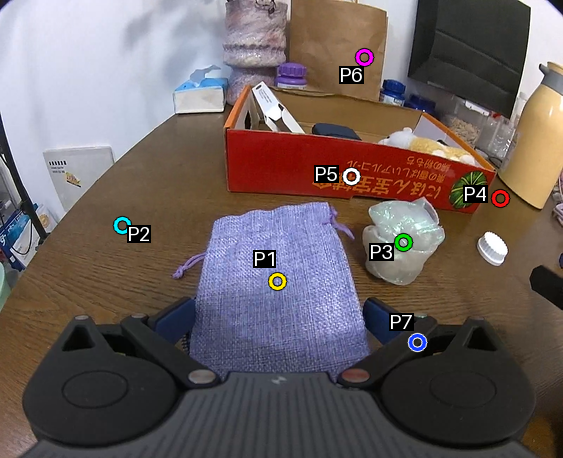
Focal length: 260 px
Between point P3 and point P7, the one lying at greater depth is point P3.
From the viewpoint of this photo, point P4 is 0.346 m away.
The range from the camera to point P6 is 0.425 m.
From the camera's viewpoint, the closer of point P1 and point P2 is point P1.
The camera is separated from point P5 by 0.250 m.
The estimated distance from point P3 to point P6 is 0.457 m.
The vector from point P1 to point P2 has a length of 0.170 m.
